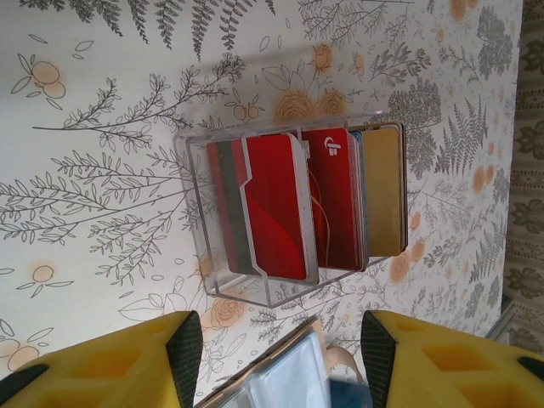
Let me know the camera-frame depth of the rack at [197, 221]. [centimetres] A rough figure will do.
21
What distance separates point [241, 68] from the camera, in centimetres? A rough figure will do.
21
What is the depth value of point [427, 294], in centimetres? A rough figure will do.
43
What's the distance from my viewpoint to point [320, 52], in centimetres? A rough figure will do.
25
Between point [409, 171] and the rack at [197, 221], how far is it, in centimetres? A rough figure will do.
25
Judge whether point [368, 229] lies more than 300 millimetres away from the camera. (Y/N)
N
